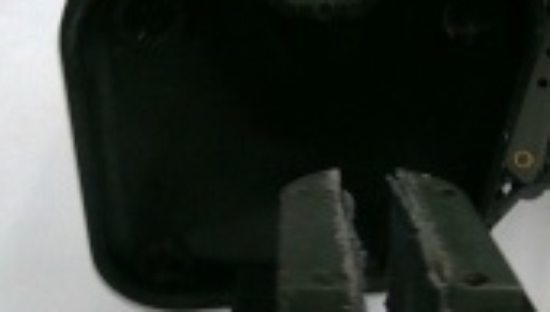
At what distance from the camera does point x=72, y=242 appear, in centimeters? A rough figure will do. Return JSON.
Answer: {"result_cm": 25}
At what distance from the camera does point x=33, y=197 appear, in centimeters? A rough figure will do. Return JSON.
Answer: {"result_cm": 26}
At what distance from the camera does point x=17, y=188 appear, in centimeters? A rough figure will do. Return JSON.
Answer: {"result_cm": 26}
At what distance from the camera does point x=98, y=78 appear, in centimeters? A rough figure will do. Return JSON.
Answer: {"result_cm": 10}
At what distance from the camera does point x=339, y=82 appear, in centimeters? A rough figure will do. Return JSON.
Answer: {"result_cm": 11}
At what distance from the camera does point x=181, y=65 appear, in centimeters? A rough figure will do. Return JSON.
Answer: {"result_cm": 11}
